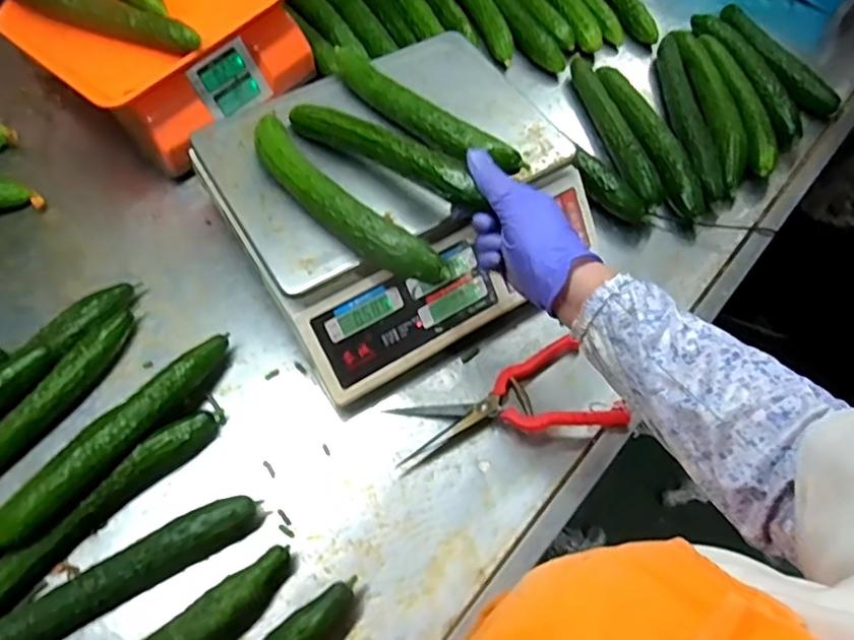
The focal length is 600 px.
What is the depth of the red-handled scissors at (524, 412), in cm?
57.8
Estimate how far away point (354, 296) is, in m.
0.572
